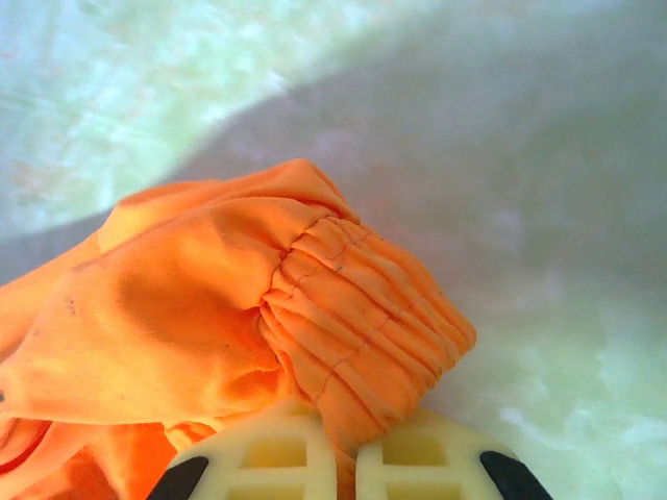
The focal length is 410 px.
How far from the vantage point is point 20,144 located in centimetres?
37.7

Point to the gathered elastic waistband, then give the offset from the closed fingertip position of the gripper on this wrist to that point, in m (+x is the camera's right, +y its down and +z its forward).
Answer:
[364,322], offset (0.004, -0.022, -0.012)

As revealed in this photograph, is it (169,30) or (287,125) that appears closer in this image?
(287,125)

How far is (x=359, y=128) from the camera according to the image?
16.3cm

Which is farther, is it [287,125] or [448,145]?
[287,125]

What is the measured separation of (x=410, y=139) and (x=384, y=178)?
0.02m

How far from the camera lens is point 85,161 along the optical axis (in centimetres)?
30.0

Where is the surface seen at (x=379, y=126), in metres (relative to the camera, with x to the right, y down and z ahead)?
(0.017, -0.048, 0.158)

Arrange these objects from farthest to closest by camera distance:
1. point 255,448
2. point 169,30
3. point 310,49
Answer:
point 169,30
point 310,49
point 255,448

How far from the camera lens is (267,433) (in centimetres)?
7.1

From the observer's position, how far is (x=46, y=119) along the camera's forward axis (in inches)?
13.49

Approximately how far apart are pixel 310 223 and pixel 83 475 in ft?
0.48

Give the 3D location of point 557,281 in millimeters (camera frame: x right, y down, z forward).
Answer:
(67, 9, 122)

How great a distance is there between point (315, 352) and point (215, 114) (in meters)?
0.18

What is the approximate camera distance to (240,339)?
3.79 inches

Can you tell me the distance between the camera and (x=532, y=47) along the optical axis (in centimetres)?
12.7

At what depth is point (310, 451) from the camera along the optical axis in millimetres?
66

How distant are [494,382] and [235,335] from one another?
8.6cm
